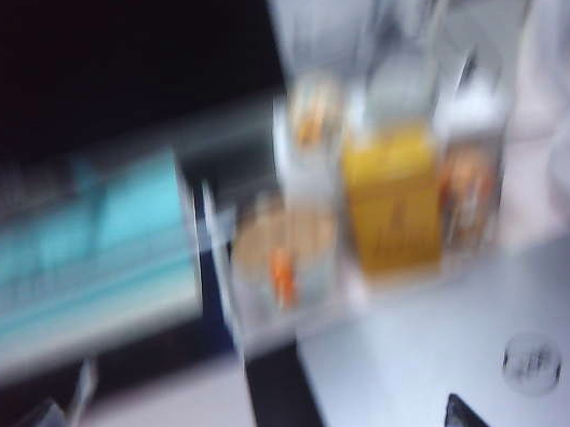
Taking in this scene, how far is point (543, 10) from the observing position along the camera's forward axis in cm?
44.9

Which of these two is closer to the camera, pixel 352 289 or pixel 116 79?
pixel 116 79

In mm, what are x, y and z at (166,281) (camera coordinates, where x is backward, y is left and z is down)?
(-470, 112, 65)

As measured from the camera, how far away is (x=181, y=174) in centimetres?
66.9

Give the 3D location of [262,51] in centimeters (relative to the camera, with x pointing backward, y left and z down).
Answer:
(-43.9, 2.0, -14.5)

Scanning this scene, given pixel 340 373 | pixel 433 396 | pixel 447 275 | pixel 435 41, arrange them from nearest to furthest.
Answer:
1. pixel 433 396
2. pixel 340 373
3. pixel 447 275
4. pixel 435 41

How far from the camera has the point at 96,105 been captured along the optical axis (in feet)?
1.402

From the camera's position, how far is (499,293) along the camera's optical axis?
1.450ft

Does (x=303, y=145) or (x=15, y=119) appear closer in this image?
(x=15, y=119)

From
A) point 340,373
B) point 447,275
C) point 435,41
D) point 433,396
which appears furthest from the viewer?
point 435,41

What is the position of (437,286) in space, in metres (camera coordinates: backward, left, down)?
(-0.466, -0.146, 0.070)

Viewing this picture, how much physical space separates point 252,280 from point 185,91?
0.185 m

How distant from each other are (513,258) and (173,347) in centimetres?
33.7

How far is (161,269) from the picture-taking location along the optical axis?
46.7 centimetres

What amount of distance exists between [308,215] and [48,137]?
248 millimetres

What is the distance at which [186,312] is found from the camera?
1.550 feet

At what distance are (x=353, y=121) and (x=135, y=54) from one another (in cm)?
23.6

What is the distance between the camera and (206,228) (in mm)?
596

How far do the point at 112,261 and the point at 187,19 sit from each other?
23.8cm

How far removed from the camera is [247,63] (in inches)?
17.37

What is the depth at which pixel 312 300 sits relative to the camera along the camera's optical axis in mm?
481

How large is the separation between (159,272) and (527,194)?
426mm
